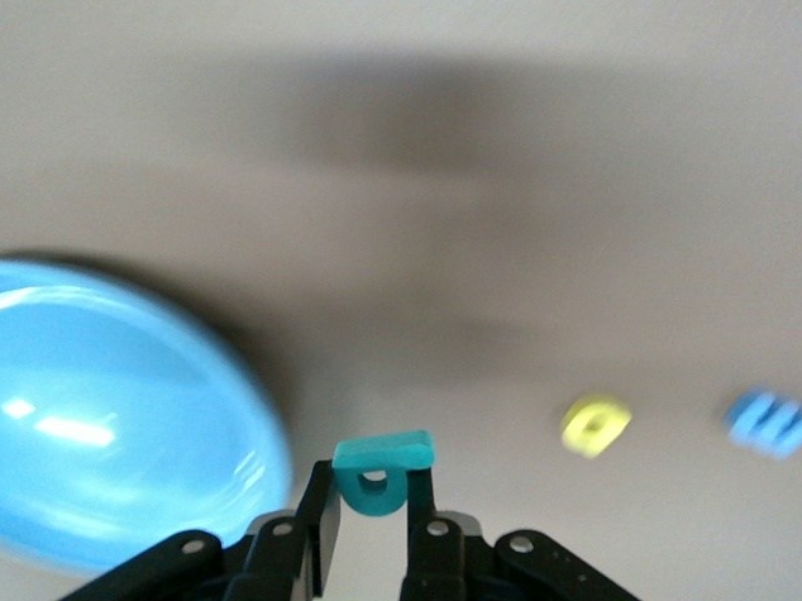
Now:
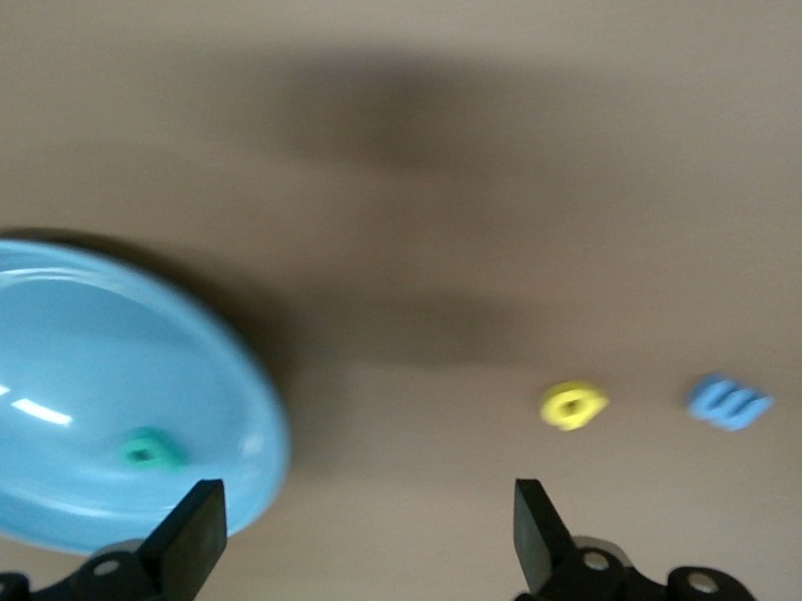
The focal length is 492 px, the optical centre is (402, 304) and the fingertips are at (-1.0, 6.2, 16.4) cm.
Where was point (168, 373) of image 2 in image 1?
[167, 398]
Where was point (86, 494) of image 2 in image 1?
[93, 511]
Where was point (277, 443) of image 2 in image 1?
[279, 470]
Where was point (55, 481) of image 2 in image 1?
[63, 497]
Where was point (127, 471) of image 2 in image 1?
[131, 492]
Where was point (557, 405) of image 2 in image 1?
[579, 426]
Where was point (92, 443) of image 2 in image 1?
[100, 463]
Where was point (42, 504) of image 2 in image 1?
[52, 520]
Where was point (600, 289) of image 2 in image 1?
[624, 299]
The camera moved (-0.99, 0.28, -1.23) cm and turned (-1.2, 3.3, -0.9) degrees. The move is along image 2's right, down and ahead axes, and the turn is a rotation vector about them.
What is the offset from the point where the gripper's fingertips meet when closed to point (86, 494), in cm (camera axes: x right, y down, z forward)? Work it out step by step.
In image 1: (93, 511)
Lens distortion: small
With the camera's turn undone = (93, 511) rotated by (1.2, -3.3, 0.9) degrees = (52, 502)
Shift in x = 52 - 86 = -34 px
Pixels from centre = 52 - 402 = -350 px
Depth = (focal length × move right - pixels from centre × move ahead) / shift = (492 × (-0.99) - (-350) × (-1.23)) / (-34) = (-487.08 - 430.5) / (-34) = -917.58 / (-34) = 27.0 cm
Right of the camera ≈ -17.6 cm
Down from the camera ≈ 10.6 cm
From the fingertips = (right, down, depth) - fingertips = (-17.6, 10.6, 27.0) - (-1.0, 6.2, 16.4) = (-16.6, 4.4, 10.6) cm
Between the fingers? no
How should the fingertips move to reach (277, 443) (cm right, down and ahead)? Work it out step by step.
In image 1: (279, 470)
Lens distortion: small
With the camera's turn undone = (279, 470) rotated by (1.2, -3.3, 0.9) degrees = (247, 459)
Shift in x = 247 - 277 = -30 px
Pixels from centre = 247 - 402 = -155 px
Depth = (focal length × move right - pixels from centre × move ahead) / shift = (492 × (-0.99) - (-155) × (-1.23)) / (-30) = (-487.08 - 190.65) / (-30) = -677.73 / (-30) = 22.6 cm
Right of the camera = (x - centre x) × depth / focal length = (277 - 402) × 22.6 / 492 = -5.7 cm
Down from the camera = (y - centre y) × depth / focal length = (443 - 304) × 22.6 / 492 = 6.4 cm
From the fingertips = (right, down, depth) - fingertips = (-5.7, 6.4, 22.6) - (-1.0, 6.2, 16.4) = (-4.7, 0.2, 6.2) cm
Between the fingers? no
